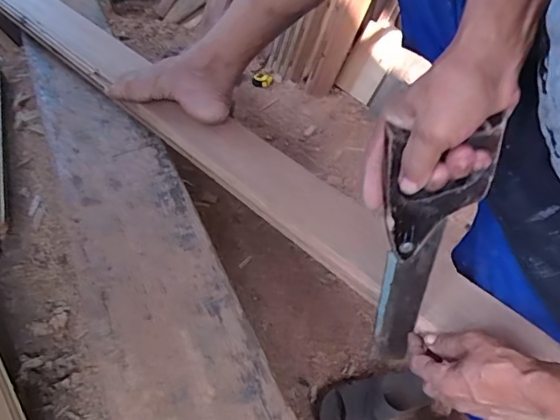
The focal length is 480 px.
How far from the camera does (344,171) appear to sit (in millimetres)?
1606

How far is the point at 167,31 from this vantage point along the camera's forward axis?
215.4cm

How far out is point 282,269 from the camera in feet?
4.43

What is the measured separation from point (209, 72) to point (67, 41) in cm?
43.0

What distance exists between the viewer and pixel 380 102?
1.82m

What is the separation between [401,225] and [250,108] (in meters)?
1.50

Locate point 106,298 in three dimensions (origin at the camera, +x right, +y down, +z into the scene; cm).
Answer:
(-21.3, 10.8, 59.3)

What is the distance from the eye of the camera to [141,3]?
2.33 metres

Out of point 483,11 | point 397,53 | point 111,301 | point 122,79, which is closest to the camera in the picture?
point 483,11

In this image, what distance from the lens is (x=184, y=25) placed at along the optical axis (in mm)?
2150

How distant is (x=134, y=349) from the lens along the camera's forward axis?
0.55m

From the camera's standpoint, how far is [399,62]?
173.9cm

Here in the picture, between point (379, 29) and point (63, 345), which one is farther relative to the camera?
point (379, 29)

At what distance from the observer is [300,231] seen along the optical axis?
64.6 cm

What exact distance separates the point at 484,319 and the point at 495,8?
1.212ft

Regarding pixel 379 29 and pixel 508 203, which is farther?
pixel 379 29

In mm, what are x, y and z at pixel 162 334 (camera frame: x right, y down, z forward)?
(-137, 144, 561)

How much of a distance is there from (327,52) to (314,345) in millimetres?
1115

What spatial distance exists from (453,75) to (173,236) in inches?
17.29

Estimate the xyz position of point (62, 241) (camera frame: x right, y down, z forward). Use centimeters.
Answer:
(-36.7, 5.2, 81.5)

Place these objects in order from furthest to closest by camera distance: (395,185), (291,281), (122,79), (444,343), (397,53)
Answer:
1. (397,53)
2. (291,281)
3. (122,79)
4. (444,343)
5. (395,185)

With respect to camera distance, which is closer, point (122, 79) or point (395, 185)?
point (395, 185)

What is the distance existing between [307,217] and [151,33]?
5.792 ft
